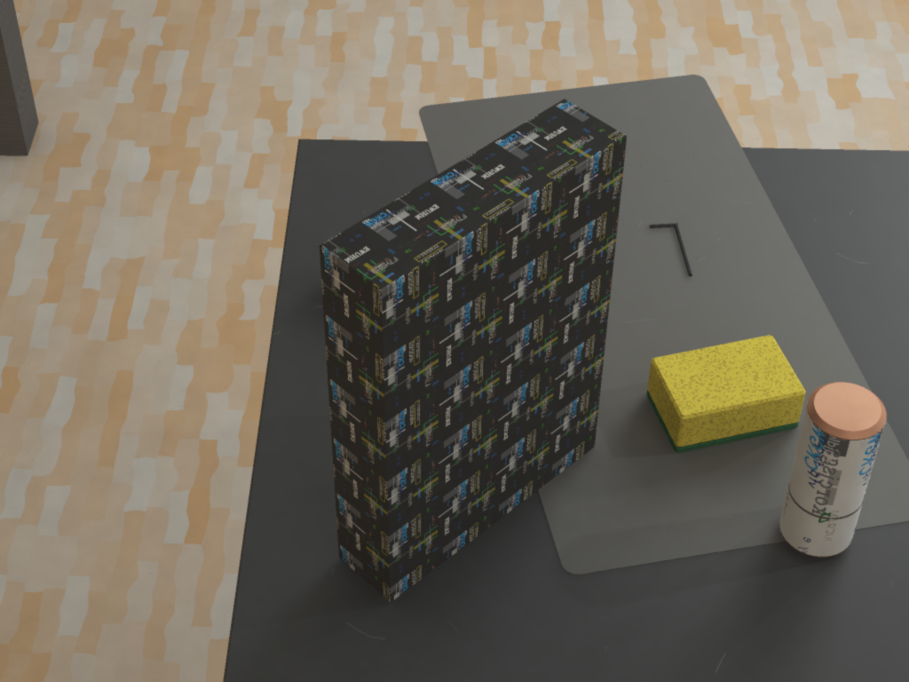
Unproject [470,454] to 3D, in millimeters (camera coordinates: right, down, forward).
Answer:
(11, 77, 1128)

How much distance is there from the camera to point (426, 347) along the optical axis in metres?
1.015

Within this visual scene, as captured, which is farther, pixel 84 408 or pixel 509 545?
pixel 84 408

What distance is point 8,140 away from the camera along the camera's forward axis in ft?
8.590

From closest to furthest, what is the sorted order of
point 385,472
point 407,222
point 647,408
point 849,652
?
point 407,222 → point 385,472 → point 849,652 → point 647,408

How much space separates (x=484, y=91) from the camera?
278.1 centimetres

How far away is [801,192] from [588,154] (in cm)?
50.1

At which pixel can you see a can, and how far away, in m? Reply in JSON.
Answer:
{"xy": [832, 468], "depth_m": 1.119}

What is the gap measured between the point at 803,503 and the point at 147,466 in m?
1.213

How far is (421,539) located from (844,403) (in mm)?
303

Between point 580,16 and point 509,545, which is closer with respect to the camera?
point 509,545

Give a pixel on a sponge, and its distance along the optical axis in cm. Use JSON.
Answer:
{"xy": [724, 393], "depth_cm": 124.9}

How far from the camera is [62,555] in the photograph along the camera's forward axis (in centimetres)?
207.4

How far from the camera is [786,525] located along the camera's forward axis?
1.189 meters

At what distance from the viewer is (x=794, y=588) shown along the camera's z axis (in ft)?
3.843

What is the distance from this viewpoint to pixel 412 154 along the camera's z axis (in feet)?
4.982

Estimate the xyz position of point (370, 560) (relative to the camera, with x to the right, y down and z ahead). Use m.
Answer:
(-0.058, 0.153, 1.147)

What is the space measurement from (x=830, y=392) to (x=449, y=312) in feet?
0.937

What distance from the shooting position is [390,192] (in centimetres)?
148.0
